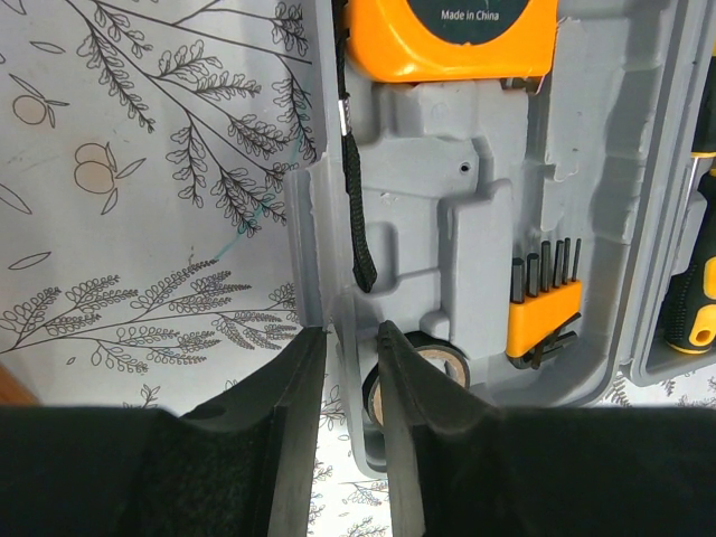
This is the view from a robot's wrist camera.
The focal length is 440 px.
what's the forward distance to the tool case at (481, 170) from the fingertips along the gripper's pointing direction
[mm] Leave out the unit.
35
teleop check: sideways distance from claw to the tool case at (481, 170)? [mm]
right by 43
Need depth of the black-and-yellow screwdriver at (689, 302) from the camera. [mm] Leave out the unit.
195
